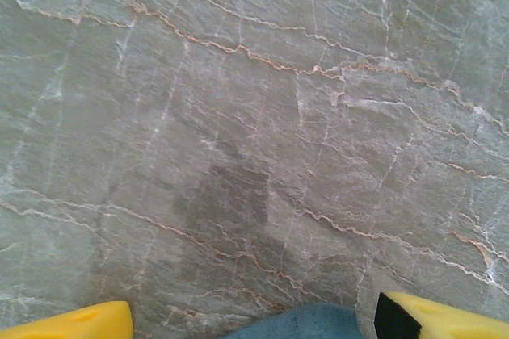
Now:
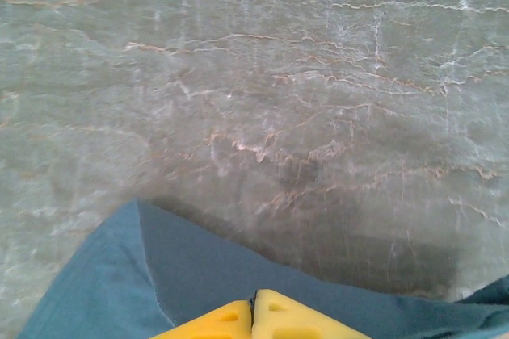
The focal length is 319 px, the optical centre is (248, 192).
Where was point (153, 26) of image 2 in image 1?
out of view
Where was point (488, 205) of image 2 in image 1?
out of view
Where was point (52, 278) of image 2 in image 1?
out of view
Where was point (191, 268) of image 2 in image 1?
out of view
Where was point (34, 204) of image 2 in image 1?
out of view
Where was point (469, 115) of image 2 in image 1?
out of view
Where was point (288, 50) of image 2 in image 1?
[209, 266]
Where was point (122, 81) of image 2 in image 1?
out of view
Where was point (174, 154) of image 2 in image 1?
out of view
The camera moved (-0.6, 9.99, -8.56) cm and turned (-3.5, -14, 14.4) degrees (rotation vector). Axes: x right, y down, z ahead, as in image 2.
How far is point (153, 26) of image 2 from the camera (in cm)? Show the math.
Match in image 1: out of view, so can't triangulate
Depth ≈ 19.8 cm
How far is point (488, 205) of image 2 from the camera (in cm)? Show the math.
Match in image 1: out of view, so can't triangulate
Depth ≈ 17.3 cm
